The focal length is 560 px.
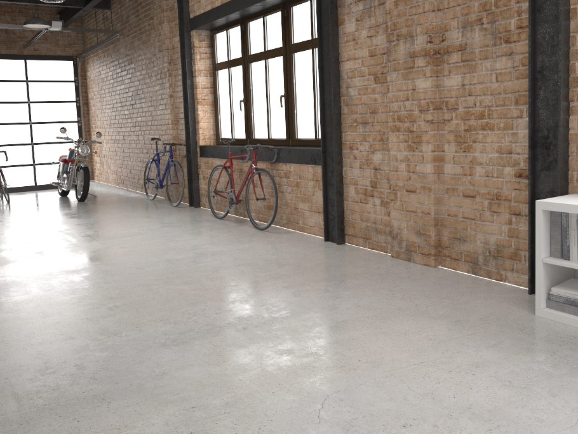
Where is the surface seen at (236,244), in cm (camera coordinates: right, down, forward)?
(-53, 27, 568)

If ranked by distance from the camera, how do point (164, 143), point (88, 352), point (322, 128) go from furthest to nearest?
point (164, 143) → point (322, 128) → point (88, 352)

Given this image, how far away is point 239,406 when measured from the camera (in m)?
2.45

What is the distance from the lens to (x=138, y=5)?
959 centimetres

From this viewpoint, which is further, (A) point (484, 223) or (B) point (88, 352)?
(A) point (484, 223)

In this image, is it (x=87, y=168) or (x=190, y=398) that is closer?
(x=190, y=398)

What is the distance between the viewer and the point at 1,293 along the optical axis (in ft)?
14.0

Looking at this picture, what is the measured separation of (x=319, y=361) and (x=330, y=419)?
22.0 inches

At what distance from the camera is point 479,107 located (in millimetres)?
4004

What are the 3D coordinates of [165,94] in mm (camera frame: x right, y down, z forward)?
(-1978, -1961, 8870)

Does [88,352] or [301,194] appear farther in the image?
[301,194]

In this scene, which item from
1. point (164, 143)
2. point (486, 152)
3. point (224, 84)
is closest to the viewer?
point (486, 152)

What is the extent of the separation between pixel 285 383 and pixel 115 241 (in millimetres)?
3894

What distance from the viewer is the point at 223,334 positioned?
10.7 feet

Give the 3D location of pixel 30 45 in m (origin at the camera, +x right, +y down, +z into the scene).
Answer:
(-5.87, -3.88, 12.44)

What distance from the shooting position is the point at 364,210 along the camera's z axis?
519cm

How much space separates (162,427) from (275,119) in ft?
16.2

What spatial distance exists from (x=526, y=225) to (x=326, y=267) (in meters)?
1.58

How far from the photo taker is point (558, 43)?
11.1 ft

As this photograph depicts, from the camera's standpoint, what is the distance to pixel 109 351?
309 cm

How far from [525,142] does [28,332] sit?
11.1ft

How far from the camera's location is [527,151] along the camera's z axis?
12.2 ft

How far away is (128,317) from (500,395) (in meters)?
2.25
